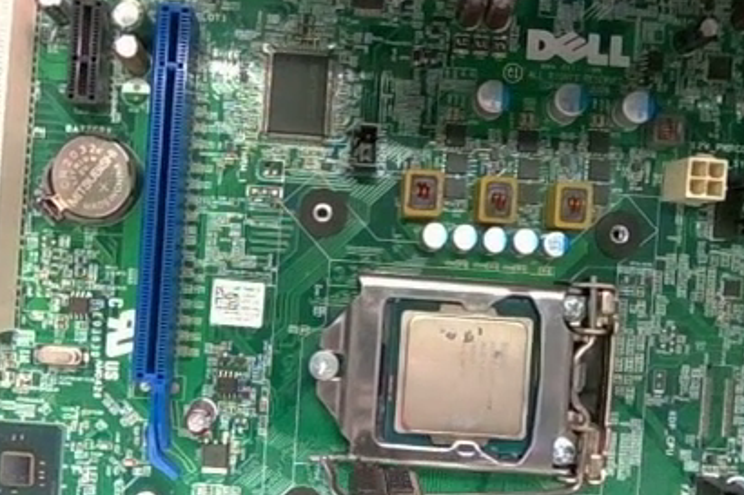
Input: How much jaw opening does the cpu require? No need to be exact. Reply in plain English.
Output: Around 3 centimeters, I'd say.
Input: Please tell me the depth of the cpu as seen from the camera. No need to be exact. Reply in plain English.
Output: I'd say 18 centimeters.
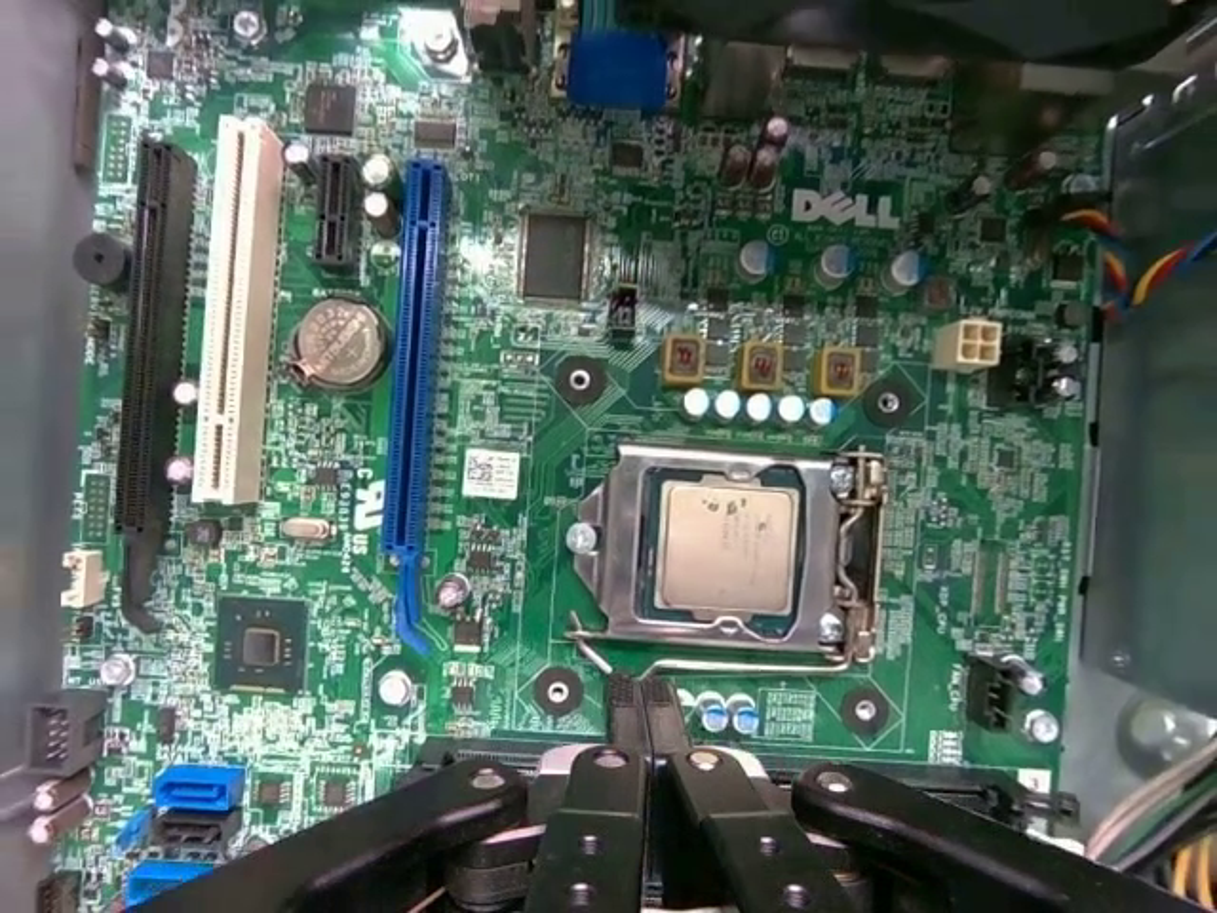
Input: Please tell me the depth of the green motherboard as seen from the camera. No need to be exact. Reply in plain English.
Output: I'd say 18 centimeters.
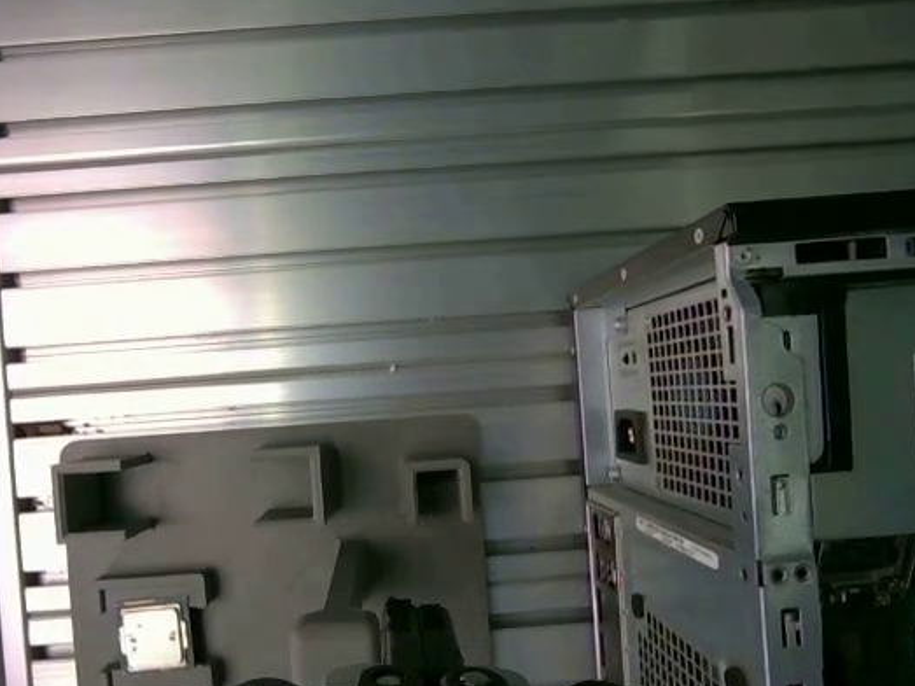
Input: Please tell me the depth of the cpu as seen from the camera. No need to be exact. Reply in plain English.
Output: I'd say 35 centimeters.
